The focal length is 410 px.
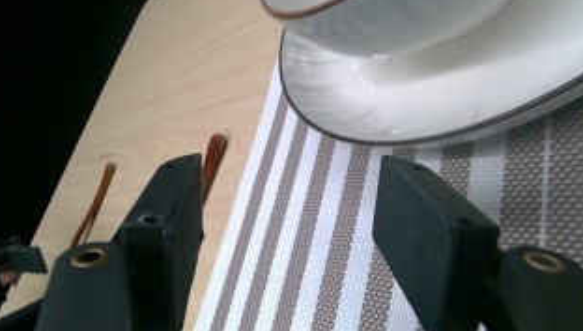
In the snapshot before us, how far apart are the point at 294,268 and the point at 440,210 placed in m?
0.126

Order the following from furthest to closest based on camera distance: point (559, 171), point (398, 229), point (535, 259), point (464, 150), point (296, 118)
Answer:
point (296, 118), point (464, 150), point (559, 171), point (398, 229), point (535, 259)

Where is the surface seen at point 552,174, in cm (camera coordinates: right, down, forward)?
(8.0, 0.3, 13.5)

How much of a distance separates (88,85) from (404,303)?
127.4 centimetres

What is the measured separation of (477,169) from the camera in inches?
5.98

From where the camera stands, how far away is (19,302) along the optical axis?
487 millimetres

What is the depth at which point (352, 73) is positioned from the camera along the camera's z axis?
20.8 cm

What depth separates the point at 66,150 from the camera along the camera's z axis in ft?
3.757

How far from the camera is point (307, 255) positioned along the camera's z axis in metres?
0.190

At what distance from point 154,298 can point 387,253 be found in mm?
54

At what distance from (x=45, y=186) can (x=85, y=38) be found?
0.465 meters

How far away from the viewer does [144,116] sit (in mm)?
442

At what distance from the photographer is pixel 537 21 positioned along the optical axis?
0.151 meters

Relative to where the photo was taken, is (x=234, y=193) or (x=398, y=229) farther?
(x=234, y=193)

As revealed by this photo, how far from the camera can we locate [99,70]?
121.8 centimetres

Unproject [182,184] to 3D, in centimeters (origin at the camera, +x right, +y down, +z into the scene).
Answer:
(-2.3, 0.4, 8.4)

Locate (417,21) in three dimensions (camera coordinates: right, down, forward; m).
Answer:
(0.039, -0.045, 0.131)

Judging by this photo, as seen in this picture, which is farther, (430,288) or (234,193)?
(234,193)

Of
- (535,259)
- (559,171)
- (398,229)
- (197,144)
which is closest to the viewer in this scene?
(535,259)

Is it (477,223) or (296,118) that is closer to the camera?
(477,223)

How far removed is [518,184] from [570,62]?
0.132 feet

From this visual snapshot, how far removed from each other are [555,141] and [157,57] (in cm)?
46.9

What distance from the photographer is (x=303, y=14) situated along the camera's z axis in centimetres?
13.5
